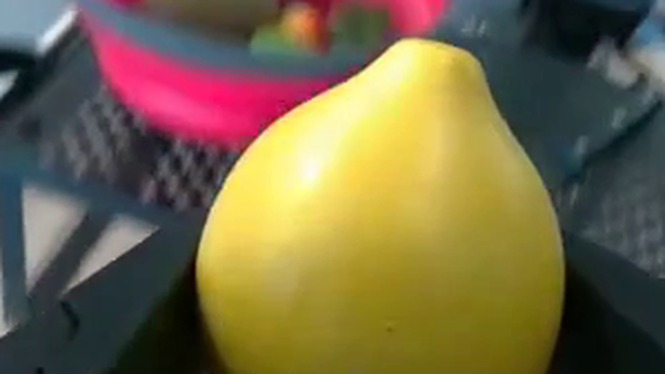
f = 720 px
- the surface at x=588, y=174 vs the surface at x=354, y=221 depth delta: 290 millimeters.
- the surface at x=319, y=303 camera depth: 78 millimeters.
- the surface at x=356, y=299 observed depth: 77 millimeters.
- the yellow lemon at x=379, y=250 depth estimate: 77 millimeters.
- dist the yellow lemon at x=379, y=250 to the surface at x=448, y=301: 9 millimeters.
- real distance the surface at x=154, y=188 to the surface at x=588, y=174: 214 millimeters.
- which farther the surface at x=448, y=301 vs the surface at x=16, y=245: The surface at x=16, y=245.
